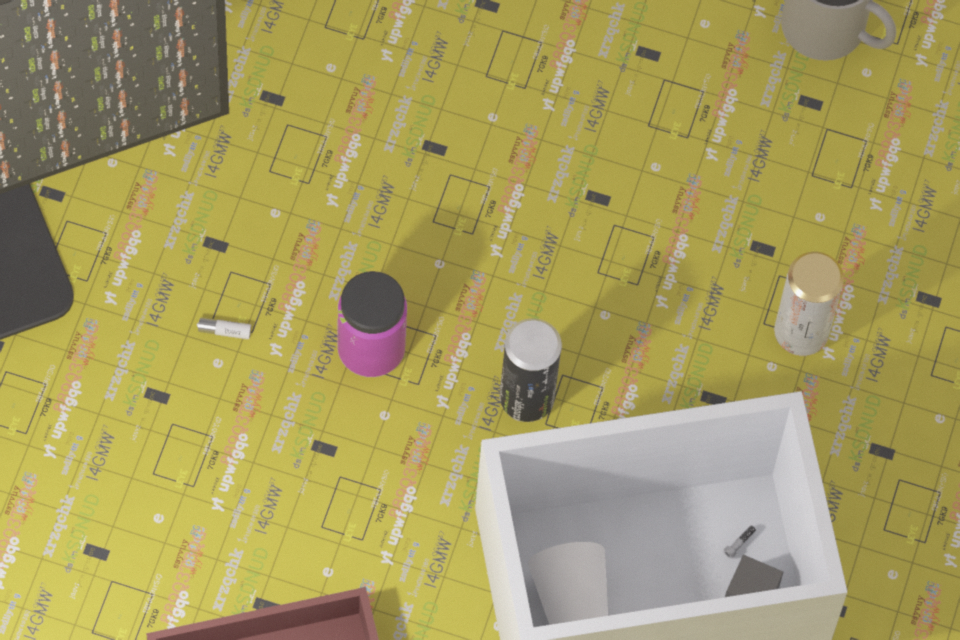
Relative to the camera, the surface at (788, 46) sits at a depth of 4.27 m.
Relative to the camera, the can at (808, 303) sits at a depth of 4.01 m.
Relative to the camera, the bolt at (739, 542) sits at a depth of 4.03 m.
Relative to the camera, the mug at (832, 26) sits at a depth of 4.20 m.
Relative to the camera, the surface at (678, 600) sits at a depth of 4.02 m.
